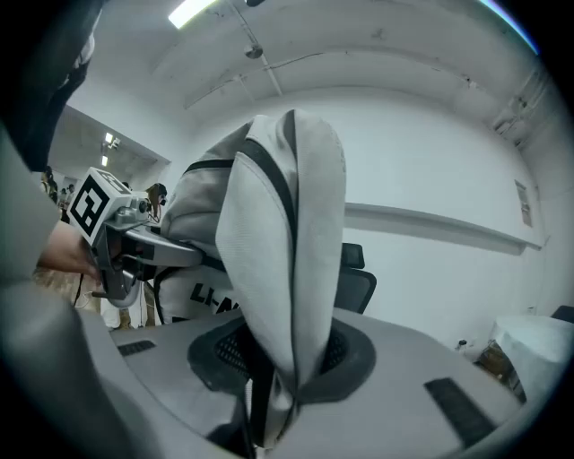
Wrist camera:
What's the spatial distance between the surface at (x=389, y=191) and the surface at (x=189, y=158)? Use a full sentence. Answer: Measured in 3D, the distance from the surface at (x=389, y=191) to the surface at (x=189, y=158) is 2.457 metres.
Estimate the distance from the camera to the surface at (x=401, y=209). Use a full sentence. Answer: Measured from the camera, the surface at (x=401, y=209) is 0.769 metres away.
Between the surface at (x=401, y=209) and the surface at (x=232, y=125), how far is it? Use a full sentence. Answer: distance from the surface at (x=232, y=125) to the surface at (x=401, y=209) is roughly 2.066 metres
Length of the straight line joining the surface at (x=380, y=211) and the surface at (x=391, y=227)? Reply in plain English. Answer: Straight-line distance, the surface at (x=380, y=211) to the surface at (x=391, y=227): 0.154 metres.
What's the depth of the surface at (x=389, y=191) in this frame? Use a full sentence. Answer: Looking through the camera, the surface at (x=389, y=191) is about 0.803 metres away.
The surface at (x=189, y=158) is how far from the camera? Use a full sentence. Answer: The surface at (x=189, y=158) lies at roughly 1.621 metres from the camera.
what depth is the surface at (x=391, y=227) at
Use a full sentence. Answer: By my estimate, the surface at (x=391, y=227) is 0.891 metres from the camera.
